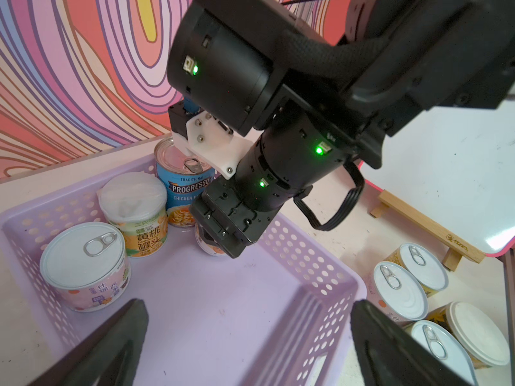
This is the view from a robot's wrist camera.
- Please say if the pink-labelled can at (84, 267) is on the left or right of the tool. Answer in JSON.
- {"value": "left"}
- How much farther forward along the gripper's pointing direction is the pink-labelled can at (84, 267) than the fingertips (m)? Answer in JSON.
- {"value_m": 0.103}
